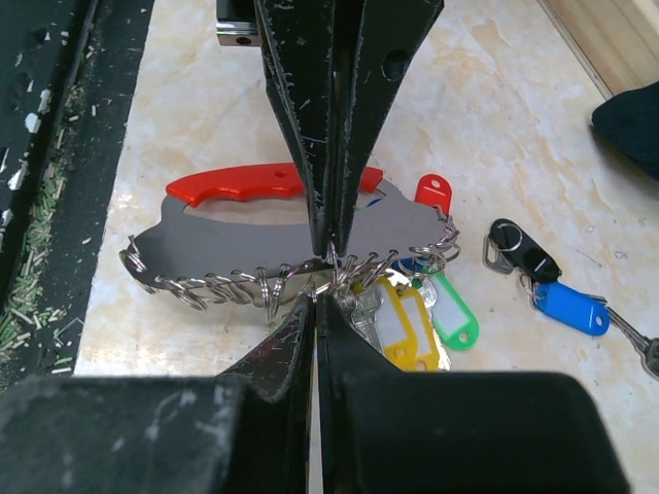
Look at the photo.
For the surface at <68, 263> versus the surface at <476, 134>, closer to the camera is the surface at <68, 263>.
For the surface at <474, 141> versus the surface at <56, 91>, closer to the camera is the surface at <56, 91>.
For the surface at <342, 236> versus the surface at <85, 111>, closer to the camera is the surface at <342, 236>.
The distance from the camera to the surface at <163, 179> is 216 mm.
